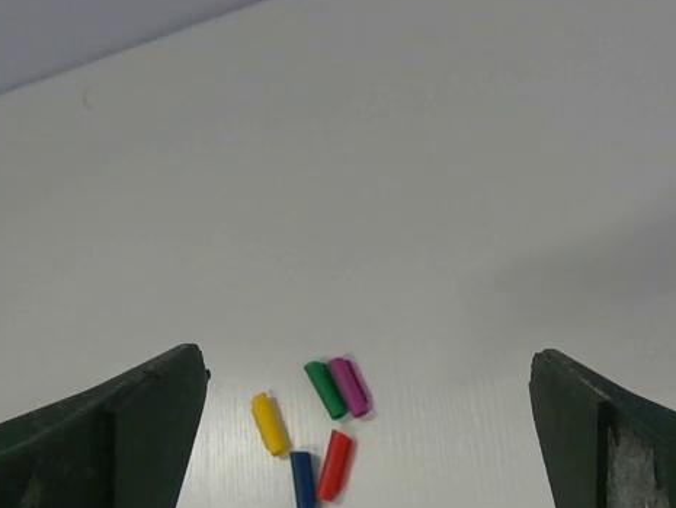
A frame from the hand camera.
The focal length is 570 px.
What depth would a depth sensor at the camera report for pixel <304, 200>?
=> about 457 millimetres
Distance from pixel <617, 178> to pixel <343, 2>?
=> about 318 millimetres
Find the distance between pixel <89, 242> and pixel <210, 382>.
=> about 194 millimetres
